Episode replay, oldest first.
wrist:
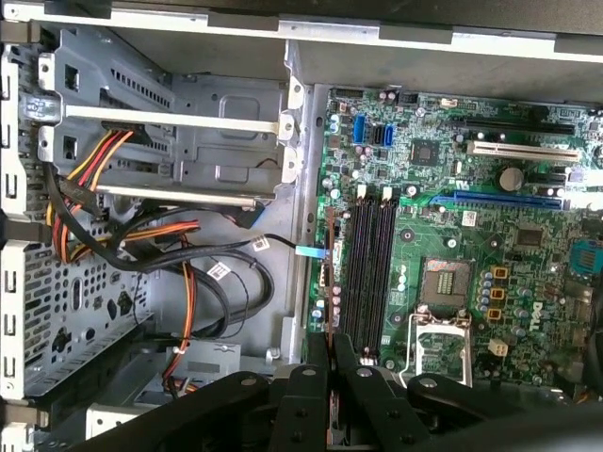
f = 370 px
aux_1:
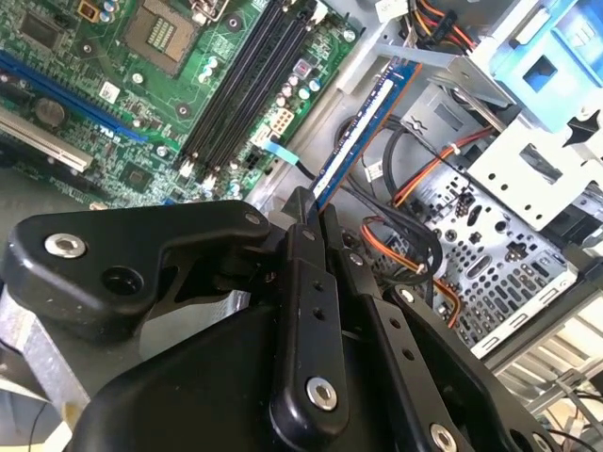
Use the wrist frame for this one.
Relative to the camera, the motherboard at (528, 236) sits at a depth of 31.8 centimetres.
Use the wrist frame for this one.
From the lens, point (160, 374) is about 30.2 centimetres away.
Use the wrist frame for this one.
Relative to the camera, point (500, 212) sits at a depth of 31.9 centimetres.
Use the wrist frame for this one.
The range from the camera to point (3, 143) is 17.2 centimetres.
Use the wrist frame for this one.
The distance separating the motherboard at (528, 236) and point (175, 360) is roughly 31.1 centimetres.
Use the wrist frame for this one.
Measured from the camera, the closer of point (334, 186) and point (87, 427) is point (87, 427).
